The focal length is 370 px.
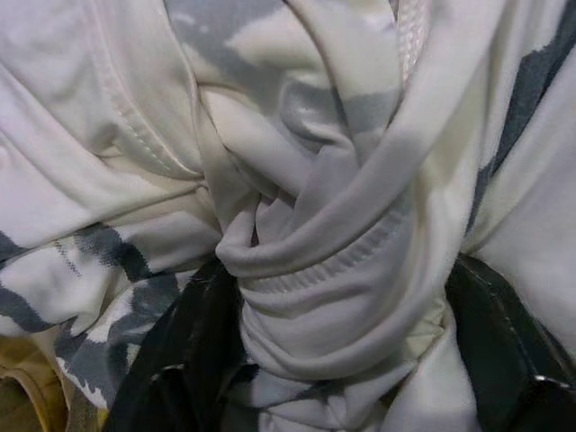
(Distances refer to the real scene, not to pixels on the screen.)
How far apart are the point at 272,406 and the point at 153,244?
5.1 centimetres

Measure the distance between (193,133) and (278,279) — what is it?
3.5 cm

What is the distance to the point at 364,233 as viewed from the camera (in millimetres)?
66

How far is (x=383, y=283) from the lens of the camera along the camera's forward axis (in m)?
0.07

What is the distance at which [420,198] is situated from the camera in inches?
2.88

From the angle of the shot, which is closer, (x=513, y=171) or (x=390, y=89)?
(x=390, y=89)

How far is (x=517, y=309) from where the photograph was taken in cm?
7.6

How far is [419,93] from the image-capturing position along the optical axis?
6.3 cm

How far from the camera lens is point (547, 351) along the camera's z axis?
6.6 cm

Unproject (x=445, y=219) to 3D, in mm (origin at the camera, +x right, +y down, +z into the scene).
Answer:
(31, 1, 74)

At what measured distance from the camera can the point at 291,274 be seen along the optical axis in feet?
0.24

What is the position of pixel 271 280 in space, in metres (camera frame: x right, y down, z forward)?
(-0.004, 0.014, 0.078)

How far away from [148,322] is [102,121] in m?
0.05

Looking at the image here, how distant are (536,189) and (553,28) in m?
0.03

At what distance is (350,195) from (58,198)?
0.220ft

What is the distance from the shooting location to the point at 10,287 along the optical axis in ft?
0.27

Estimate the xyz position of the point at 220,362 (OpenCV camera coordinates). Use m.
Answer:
(-0.017, 0.035, 0.088)

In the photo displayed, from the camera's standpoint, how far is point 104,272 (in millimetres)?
92

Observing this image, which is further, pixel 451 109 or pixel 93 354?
pixel 93 354

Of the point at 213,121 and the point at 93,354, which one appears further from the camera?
the point at 93,354

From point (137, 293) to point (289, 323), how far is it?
0.05m
